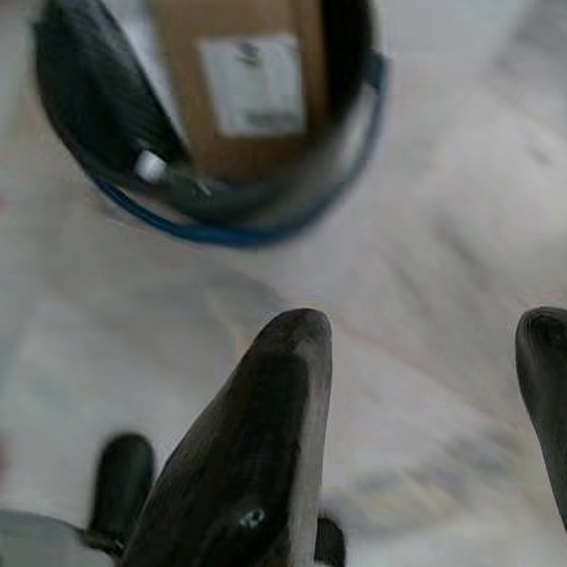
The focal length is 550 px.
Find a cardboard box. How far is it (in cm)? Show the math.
Position in the image: (240, 31)
Edge pixels: (171, 74), (323, 62)
Size in pixels = sqrt((323 - 171)^2 + (74 - 62)^2) = 152 px
Physical size: about 13.8 cm
Distance = focal length * physical size / size in pixels = 550 * 13.8 / 152 = 49.9 cm
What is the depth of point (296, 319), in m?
0.09
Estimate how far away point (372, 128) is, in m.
0.52
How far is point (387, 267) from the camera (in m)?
0.68
